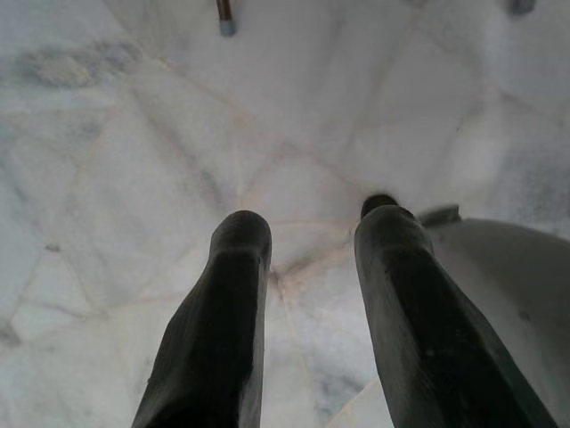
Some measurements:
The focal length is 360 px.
[request] As seen in the photo, which lies farther from the camera: the surface at [527, 57] or the surface at [153, 158]? Tell me briefly.
[reply] The farther one is the surface at [153, 158].
[request] Where along the depth axis is the pale marble floor at [134, 135], counting from the camera, in millimetres? No need to be exact. Tell me briefly.
[reply] Close to 607 millimetres.
[request] How far apart, point to point, are the surface at [391, 163] and the surface at [527, 57], in millimetres? No need to be exact. Tell me briefly.
[reply] approx 236 millimetres
[request] Can you measure the surface at [55, 89] to the pale marble floor at [134, 135], in millimetres? No need to be exact. Tell me briefly.
[reply] approx 178 millimetres
[request] What's the distance from my viewpoint to the surface at [511, 201], in millimetres? No need to be exact. Tell me briefly.
[reply] Depth: 535 millimetres.
[request] Using depth, how far is the surface at [511, 201] from the surface at [352, 339], in millimetres? No need to be exact. Tell me briefly.
[reply] Best guess: 324 millimetres.
[request] What distance is there between the surface at [191, 202] and the surface at [153, 158], in millimetres? No need to be exact. Tell me briefly.
[reply] Best guess: 98 millimetres.
[request] In this picture, how far from the camera is the surface at [391, 163], in millimetres? No need to be exact. Tell me briefly.
[reply] 554 millimetres from the camera.
